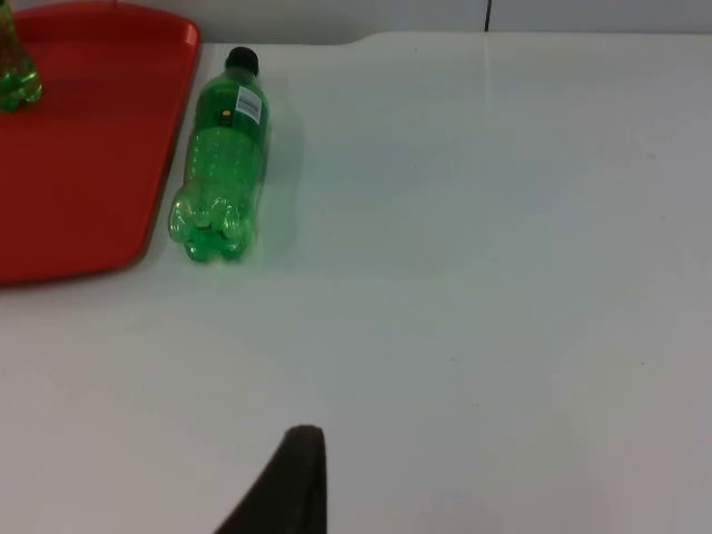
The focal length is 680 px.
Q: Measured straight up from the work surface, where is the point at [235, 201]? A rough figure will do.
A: It's 40 mm up.
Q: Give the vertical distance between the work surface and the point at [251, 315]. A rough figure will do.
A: It's 0 mm up.
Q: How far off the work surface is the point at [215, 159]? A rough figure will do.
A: Its height is 49 mm.
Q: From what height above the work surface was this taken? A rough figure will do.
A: It's 379 mm up.
